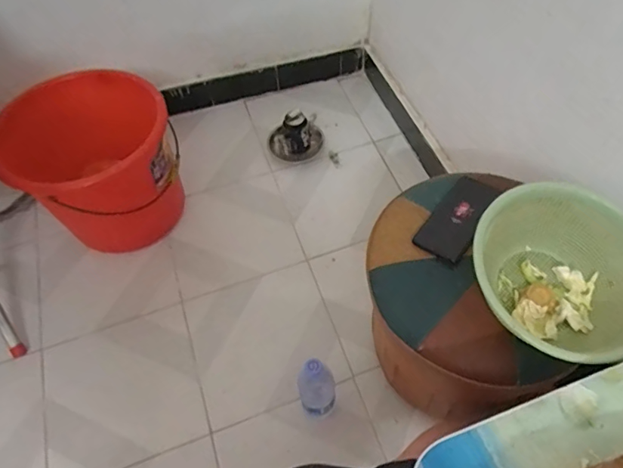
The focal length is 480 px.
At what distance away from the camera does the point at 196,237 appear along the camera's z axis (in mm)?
1186

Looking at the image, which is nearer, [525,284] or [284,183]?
[525,284]

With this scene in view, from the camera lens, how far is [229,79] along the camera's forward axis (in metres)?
1.398

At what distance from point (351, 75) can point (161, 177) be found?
0.718m

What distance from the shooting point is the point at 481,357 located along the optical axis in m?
0.631

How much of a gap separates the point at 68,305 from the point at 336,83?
3.112 feet

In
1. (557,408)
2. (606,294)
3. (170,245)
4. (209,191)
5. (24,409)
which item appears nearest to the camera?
(557,408)

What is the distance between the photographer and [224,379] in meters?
0.997

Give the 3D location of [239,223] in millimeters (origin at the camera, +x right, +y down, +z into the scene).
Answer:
(-177, -27, 1208)

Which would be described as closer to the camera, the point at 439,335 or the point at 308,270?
the point at 439,335

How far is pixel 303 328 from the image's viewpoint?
3.459ft

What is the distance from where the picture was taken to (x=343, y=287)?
1.094 meters

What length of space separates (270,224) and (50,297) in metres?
0.529

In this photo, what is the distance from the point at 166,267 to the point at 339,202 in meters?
0.451

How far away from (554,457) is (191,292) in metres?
0.847

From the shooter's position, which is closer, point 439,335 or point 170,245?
point 439,335

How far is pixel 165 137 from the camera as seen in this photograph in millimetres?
1079

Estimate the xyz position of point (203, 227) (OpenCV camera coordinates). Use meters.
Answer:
(-0.266, -0.017, 1.210)

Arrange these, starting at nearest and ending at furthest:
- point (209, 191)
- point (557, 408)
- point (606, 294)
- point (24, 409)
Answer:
point (557, 408) → point (606, 294) → point (24, 409) → point (209, 191)

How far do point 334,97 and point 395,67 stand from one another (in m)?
0.208

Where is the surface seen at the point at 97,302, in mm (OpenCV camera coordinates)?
(-476, 154, 1108)

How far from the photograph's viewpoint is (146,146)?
3.213 ft

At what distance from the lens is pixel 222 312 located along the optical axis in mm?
1084
